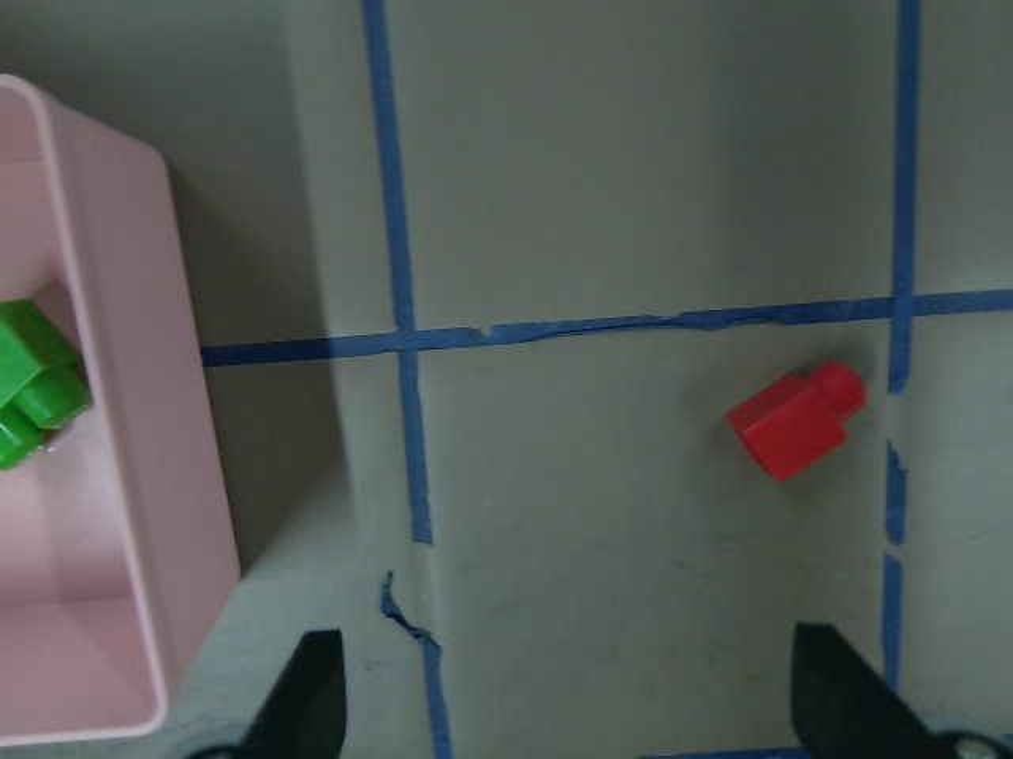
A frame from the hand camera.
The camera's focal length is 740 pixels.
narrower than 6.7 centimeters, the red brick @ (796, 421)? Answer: yep
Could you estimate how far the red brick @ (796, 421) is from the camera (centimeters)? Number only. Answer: 32.7
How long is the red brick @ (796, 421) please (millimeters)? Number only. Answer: 59
